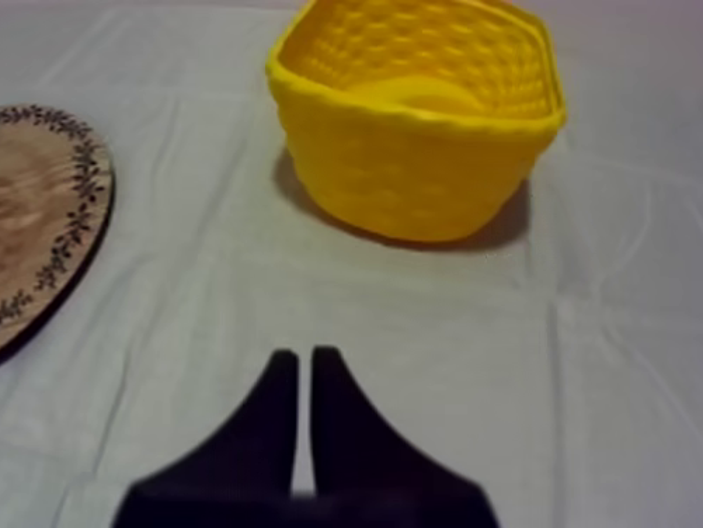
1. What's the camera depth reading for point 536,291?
Roughly 34.4 cm.
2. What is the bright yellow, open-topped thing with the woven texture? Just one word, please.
Basket
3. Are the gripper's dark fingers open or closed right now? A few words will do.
Nearly closed
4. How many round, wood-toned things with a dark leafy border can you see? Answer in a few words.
Just one
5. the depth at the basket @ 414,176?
Roughly 30.2 cm.
